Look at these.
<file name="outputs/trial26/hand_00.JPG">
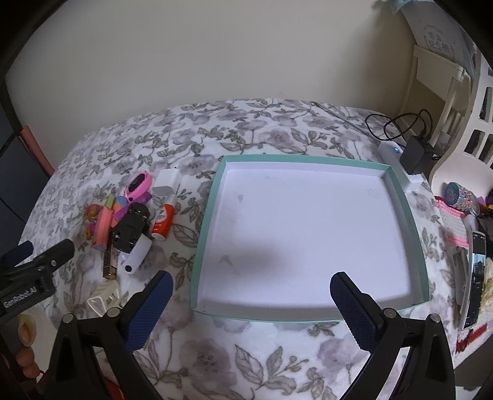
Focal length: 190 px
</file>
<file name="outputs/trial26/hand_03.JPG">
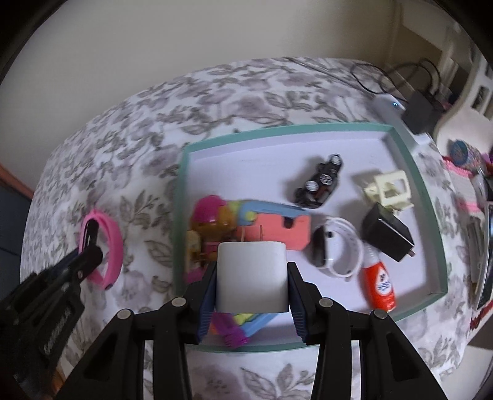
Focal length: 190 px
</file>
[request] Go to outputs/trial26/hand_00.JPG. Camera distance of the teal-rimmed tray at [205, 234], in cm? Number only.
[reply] 23.2
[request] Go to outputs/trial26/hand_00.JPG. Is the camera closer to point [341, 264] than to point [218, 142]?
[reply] Yes
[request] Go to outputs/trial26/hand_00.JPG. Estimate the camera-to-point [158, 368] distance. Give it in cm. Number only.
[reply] 15.7
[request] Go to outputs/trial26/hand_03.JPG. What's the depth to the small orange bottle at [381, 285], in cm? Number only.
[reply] 14.0
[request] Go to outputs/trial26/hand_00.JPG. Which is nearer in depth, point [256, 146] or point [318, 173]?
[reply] point [318, 173]
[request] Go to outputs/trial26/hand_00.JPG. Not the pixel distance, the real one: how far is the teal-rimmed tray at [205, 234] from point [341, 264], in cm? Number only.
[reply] 17.5
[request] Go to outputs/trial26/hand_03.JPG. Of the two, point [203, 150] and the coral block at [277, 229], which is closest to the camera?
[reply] coral block at [277, 229]
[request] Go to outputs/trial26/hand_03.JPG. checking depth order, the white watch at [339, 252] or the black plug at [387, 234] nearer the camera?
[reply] black plug
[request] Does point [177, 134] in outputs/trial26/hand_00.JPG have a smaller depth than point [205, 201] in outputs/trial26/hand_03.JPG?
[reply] No
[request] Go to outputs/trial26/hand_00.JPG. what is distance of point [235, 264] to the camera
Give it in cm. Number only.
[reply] 22.7
